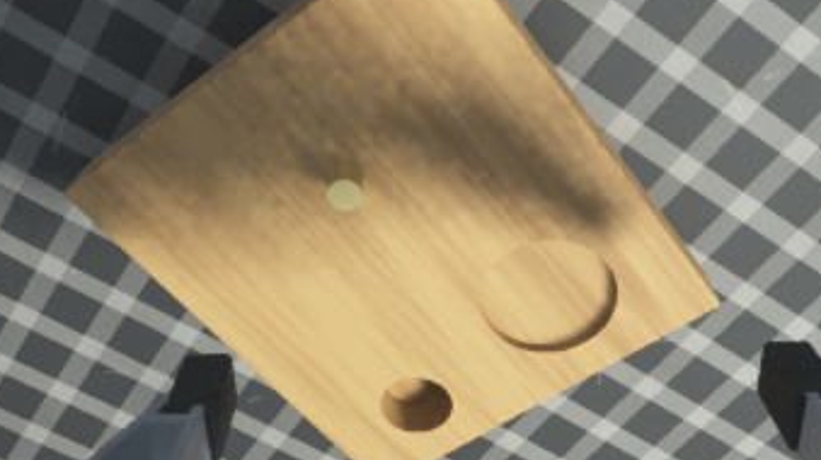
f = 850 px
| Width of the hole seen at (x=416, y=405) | 0.7 inches |
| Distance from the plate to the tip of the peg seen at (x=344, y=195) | 0.4 inches |
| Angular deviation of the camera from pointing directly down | 32 degrees |
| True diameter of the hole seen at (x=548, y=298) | 1.3 inches |
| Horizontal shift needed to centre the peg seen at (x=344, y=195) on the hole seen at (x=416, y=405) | 2.7 inches |
